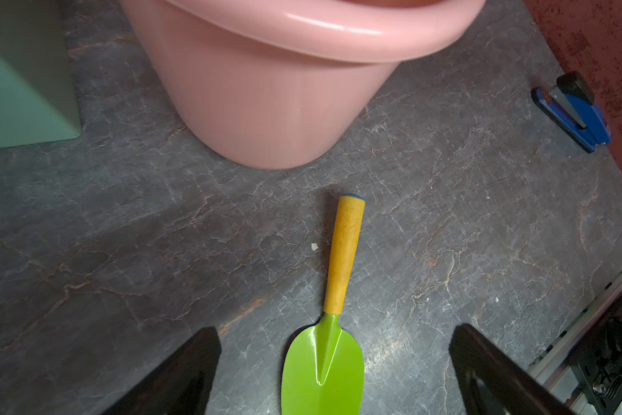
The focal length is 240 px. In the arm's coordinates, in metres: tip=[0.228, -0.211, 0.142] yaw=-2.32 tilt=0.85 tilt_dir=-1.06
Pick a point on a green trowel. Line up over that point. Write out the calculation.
Green trowel: pixel (324, 371)
Spot straight below the gripper: (284, 310)
Error right in the picture ~ 0.037 m
Error up in the picture ~ -0.047 m
Picture right, in the arm's axes = (cos(yaw), sin(yaw)) = (cos(-2.32), sin(-2.32)) = (-0.681, -0.732)
Picture up, in the arm's axes = (-sin(yaw), cos(yaw)) = (0.732, -0.681)
Move = error right * picture right + error up * picture up = 0.037 * (-0.681, -0.732) + (-0.047) * (0.732, -0.681) = (-0.060, 0.005) m
Goal = tip + move = (0.228, -0.211) + (-0.060, 0.005) = (0.168, -0.206) m
Length of the move = sqrt((-0.060)**2 + 0.005**2) = 0.060 m
Lined up before the move (within 0.02 m)? 0.060 >= 0.02, so no
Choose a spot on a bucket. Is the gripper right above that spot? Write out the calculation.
Bucket: pixel (261, 97)
Spot straight below the gripper: (284, 310)
Error right in the picture ~ -0.037 m
Error up in the picture ~ 0.103 m
Picture right, in the arm's axes = (cos(yaw), sin(yaw)) = (cos(-2.32), sin(-2.32)) = (-0.681, -0.732)
Picture up, in the arm's axes = (-sin(yaw), cos(yaw)) = (0.732, -0.681)
Move = error right * picture right + error up * picture up = -0.037 * (-0.681, -0.732) + 0.103 * (0.732, -0.681) = (0.101, -0.043) m
Goal = tip + move = (0.228, -0.211) + (0.101, -0.043) = (0.329, -0.254) m
Length of the move = sqrt(0.101**2 + (-0.043)**2) = 0.110 m
Lined up (within 0.02 m)? 0.110 >= 0.02, so no
